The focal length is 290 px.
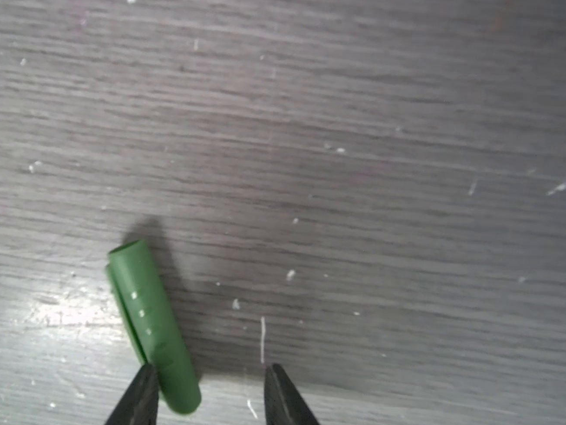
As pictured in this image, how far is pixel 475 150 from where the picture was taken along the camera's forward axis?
105mm

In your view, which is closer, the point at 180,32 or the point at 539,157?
the point at 180,32

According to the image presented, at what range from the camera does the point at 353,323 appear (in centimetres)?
10.9

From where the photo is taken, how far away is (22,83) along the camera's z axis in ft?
0.26

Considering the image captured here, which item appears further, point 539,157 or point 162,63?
point 539,157

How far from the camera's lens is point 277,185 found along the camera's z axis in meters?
0.10

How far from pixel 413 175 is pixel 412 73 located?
1.12 inches

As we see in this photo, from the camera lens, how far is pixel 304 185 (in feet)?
0.32

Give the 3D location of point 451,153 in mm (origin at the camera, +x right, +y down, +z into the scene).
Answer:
(50, -17, 104)

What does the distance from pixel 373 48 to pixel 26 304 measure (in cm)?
14.2

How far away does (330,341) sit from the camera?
10.9 centimetres

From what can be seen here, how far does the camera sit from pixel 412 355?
11.4 cm

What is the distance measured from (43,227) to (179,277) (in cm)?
5.1

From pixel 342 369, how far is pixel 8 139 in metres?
0.14

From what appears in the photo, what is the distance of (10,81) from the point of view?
77mm

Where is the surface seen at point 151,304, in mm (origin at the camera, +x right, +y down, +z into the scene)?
(-43, 28, 87)

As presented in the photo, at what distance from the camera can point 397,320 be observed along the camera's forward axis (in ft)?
0.36

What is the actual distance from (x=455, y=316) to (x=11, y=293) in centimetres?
15.6

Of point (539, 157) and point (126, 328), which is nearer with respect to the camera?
point (126, 328)

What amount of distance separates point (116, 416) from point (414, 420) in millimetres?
104

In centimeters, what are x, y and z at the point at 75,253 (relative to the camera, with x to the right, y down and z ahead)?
(-7.3, 1.3, 8.9)
